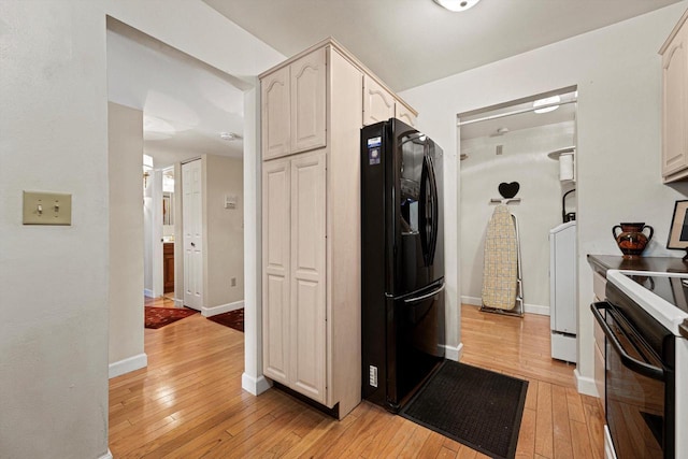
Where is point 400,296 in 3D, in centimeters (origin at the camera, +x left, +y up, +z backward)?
(-36, -43, -190)

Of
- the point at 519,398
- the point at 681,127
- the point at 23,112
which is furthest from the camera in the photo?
the point at 519,398

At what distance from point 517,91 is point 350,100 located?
4.81 feet

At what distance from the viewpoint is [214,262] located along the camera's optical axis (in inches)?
171

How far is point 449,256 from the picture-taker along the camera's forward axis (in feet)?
8.87

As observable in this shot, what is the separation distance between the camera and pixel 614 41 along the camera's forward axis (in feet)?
6.60

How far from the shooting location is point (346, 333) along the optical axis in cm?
185

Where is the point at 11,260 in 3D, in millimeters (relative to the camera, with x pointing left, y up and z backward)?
(1337, -125, -1181)

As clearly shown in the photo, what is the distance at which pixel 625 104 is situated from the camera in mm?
1968

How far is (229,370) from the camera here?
250cm

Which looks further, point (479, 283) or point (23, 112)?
point (479, 283)

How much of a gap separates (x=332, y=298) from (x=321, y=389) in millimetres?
552

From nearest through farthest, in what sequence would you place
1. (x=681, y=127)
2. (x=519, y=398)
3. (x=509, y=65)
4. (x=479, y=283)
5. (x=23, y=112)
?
1. (x=23, y=112)
2. (x=681, y=127)
3. (x=519, y=398)
4. (x=509, y=65)
5. (x=479, y=283)

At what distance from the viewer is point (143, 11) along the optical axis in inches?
60.4

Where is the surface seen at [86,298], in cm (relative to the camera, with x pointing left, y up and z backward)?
(120, -32, -137)

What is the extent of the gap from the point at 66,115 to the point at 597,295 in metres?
3.03

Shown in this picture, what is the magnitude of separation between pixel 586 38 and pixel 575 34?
7 centimetres

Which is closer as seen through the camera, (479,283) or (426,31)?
(426,31)

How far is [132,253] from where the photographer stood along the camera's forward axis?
2.60m

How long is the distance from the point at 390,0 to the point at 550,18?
3.62 feet

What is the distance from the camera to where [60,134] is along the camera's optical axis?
1293 mm

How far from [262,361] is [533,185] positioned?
13.2 feet
